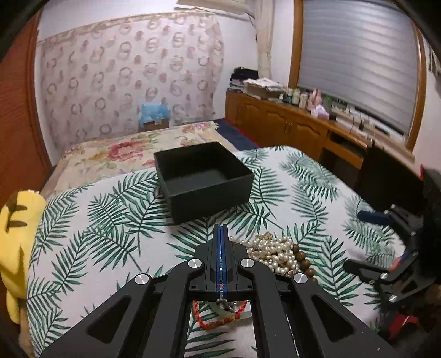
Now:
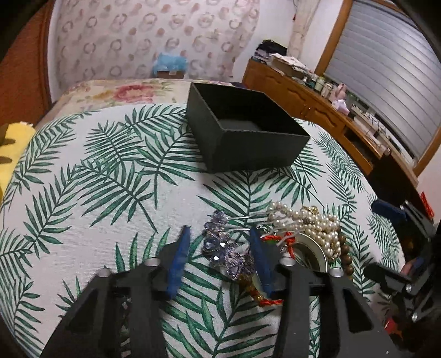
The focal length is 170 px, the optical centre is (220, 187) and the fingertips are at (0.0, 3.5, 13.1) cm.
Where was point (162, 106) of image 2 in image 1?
[139, 174]
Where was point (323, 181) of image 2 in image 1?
[285, 204]
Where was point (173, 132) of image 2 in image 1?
[149, 196]
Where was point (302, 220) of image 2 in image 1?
[252, 248]
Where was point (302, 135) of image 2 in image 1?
[247, 175]
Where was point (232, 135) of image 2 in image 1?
[181, 197]
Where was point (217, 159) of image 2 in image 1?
[176, 215]
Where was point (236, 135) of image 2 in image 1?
[184, 196]
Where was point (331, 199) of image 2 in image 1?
[293, 220]
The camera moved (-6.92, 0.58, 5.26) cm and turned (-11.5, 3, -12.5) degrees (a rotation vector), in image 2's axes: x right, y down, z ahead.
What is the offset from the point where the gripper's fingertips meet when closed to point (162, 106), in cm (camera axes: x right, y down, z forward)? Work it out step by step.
In image 1: (139, 174)
Lens distortion: large, but it mostly cancels out here
Without the rotation = (139, 174) rotated by (11.5, -3, 12.5) degrees = (133, 118)
Disparity in x = 133 - 162 = -29 px
Pixels from centre = 133 - 220 = -87 px
Depth = (focal length · move right - pixels from centre · move ahead) / disparity = (170 · (-6.92) - (-87) · 5.26) / (-29) = (-1176.4 - (-457.62)) / (-29) = -718.78 / (-29) = 24.8 cm
Right of the camera ≈ -9.7 cm
Down from the camera ≈ -13.4 cm
From the fingertips = (right, down, depth) - fingertips = (-9.7, -13.4, 24.8) - (0.0, 3.5, 13.1) = (-9.7, -16.9, 11.7) cm
Is that point where the fingertips would close? no
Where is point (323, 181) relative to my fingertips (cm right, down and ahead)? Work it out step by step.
In image 1: (285, 204)
Lens distortion: too large to triangulate
Depth ≈ 23.6 cm
Right of the camera ≈ 16.5 cm
Down from the camera ≈ -1.0 cm
From the fingertips = (right, down, depth) - fingertips = (16.5, -1.0, 23.6) - (0.0, 3.5, 13.1) = (16.5, -4.5, 10.5) cm
Is that point where the fingertips would close? no
